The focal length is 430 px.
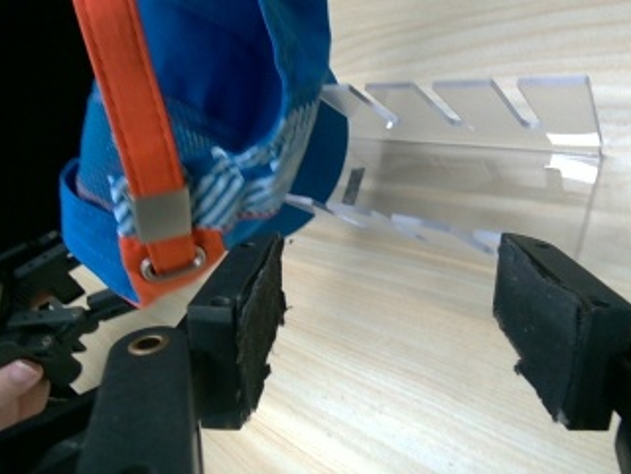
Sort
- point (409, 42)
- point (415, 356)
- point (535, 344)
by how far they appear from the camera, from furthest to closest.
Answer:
point (409, 42), point (415, 356), point (535, 344)

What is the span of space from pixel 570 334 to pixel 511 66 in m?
0.215

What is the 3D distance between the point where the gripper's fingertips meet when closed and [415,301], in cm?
13.8

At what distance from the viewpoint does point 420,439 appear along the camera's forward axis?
22.0cm

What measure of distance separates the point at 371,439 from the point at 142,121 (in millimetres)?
202

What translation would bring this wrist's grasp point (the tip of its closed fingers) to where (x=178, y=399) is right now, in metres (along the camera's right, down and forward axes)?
(-0.037, 0.013, -0.052)

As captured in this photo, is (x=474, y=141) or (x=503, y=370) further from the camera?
(x=474, y=141)

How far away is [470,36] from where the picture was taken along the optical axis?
0.851 feet

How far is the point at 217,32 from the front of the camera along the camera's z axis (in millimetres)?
145

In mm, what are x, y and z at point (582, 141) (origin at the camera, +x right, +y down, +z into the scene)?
(132, -47, 200)

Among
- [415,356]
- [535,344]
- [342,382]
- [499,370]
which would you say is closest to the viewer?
[535,344]

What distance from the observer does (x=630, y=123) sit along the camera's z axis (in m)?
0.192

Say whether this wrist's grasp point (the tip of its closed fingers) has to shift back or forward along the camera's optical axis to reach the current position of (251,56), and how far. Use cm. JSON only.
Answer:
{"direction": "forward", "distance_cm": 3.9}

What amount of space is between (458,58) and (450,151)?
0.063m

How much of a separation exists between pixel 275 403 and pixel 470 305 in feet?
0.488

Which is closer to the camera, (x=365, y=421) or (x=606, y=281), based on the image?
(x=606, y=281)

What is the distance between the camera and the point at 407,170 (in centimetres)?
26.4

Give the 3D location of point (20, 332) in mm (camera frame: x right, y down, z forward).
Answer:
(-187, 61, 287)

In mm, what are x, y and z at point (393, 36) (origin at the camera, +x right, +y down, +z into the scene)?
(56, -142, 300)

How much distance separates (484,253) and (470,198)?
0.110ft

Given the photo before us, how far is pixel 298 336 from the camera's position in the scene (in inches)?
11.38

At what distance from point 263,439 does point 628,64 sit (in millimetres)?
303

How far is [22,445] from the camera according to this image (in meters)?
0.066

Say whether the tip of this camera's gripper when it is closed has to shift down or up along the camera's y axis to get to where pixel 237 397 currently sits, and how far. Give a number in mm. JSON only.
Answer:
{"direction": "down", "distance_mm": 20}

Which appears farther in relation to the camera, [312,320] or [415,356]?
[312,320]

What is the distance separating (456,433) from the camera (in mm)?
209

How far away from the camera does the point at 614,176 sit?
0.626ft
